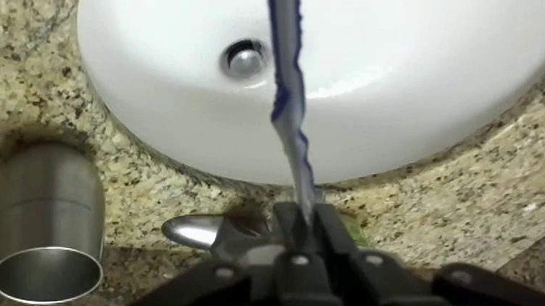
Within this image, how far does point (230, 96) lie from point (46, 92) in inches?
5.92

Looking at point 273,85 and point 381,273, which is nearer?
point 381,273

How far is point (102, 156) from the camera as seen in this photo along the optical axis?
0.453m

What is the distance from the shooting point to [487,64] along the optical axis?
0.495 m

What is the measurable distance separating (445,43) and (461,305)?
0.382m

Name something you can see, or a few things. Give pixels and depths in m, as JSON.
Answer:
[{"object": "grey metallic cylindrical cup", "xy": [47, 215], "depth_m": 0.363}, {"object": "oval white basin", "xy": [433, 8], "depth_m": 0.436}, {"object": "toothbrush", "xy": [285, 16], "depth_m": 0.147}]

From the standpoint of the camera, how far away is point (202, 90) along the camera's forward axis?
44.6 cm

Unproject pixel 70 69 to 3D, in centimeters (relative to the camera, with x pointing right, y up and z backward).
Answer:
(-14.8, 6.2, -38.0)

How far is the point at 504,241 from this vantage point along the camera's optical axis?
0.736 m

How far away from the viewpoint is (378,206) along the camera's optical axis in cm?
60.2

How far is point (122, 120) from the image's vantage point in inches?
17.39

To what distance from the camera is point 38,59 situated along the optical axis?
367 millimetres

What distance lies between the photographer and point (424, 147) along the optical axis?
1.865 feet

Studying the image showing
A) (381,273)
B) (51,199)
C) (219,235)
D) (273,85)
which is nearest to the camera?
(381,273)

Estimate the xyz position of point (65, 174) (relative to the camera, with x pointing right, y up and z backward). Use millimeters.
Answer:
(-159, -16, -396)

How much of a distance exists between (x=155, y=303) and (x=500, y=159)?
55.4 cm

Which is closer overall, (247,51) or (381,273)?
(381,273)

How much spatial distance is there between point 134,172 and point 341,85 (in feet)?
0.657
